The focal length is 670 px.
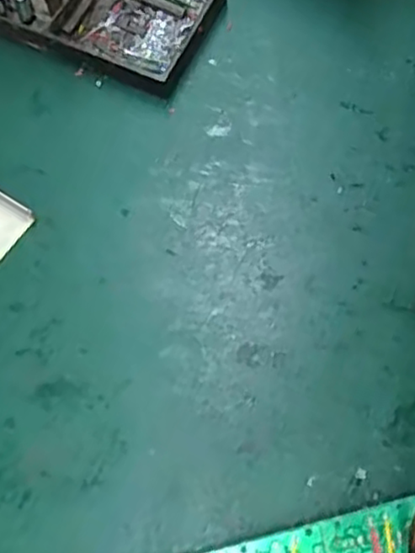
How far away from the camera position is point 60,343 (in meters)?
0.314

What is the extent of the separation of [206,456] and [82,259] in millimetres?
102

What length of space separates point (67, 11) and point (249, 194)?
0.145m

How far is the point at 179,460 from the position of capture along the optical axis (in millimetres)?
297

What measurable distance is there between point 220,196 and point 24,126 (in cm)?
10.9

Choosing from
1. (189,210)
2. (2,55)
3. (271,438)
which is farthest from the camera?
(2,55)

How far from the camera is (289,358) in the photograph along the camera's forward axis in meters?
0.304

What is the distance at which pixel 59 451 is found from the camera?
0.987 feet

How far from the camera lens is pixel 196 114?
34.4 centimetres

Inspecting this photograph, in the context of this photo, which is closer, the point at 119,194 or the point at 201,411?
the point at 201,411

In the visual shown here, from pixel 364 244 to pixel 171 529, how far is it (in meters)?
0.141

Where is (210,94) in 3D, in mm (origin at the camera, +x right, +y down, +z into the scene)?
(1, -96, 347)

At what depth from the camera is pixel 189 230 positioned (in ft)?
1.064

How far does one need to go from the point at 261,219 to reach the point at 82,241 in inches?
3.31

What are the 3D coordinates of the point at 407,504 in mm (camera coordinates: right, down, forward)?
(77, 84, 271)

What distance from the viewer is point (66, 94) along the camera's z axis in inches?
13.94

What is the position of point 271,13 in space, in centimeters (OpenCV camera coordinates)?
(3.5, -14.8, 35.9)

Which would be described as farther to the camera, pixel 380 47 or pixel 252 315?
pixel 380 47

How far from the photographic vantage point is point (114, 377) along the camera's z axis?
1.011 feet

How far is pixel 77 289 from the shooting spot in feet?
1.049

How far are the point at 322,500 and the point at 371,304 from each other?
0.082m

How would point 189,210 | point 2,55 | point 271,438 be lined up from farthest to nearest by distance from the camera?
point 2,55, point 189,210, point 271,438

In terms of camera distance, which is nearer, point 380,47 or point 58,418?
point 58,418
